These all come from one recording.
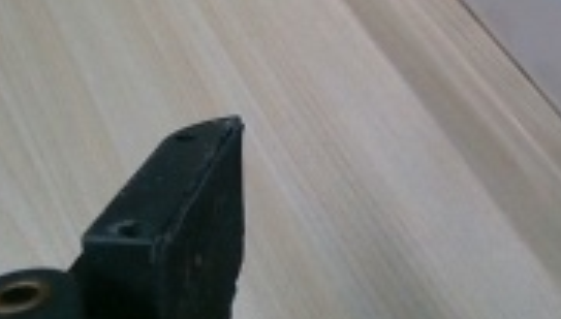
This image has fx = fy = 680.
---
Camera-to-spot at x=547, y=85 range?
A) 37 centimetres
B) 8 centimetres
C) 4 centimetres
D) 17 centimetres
D

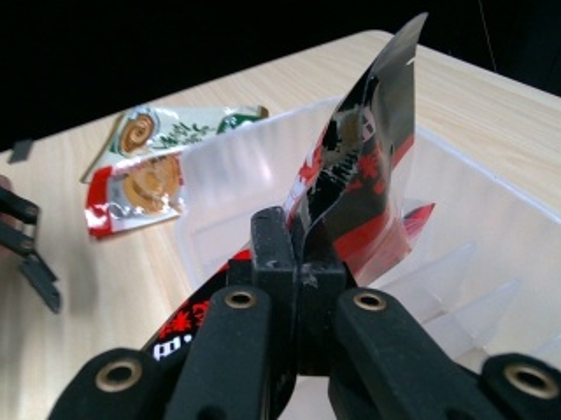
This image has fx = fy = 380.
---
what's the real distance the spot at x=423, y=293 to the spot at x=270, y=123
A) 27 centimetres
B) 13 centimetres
B

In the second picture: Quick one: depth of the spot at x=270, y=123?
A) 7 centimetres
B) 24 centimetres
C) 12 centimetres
B

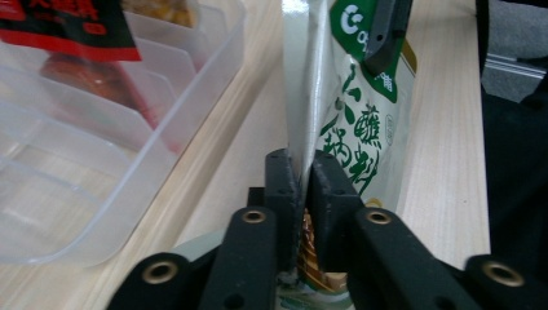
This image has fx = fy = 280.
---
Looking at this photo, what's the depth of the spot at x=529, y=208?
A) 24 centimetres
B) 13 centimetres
A

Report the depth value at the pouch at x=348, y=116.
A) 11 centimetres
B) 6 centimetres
A

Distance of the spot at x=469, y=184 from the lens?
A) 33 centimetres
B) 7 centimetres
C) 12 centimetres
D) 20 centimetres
D

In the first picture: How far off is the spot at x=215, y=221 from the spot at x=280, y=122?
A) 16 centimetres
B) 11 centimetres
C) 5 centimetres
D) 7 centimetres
B

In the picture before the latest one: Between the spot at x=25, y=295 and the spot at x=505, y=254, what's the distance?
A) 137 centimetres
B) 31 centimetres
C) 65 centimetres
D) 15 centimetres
B

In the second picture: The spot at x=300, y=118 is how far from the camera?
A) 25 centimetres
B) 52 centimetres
A

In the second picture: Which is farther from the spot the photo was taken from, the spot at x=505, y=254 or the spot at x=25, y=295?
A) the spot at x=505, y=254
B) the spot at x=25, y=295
B

